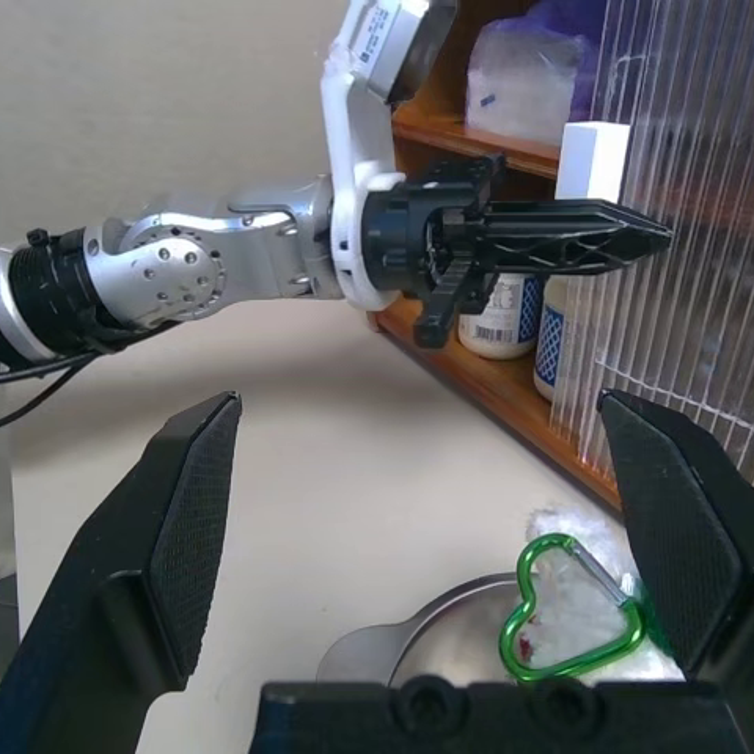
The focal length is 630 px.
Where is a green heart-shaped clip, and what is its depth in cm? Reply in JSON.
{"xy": [632, 636], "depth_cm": 17.5}
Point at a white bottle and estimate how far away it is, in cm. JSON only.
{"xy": [498, 333], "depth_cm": 39.4}
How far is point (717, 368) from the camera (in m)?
0.251
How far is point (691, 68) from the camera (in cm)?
22.5
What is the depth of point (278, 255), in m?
0.282
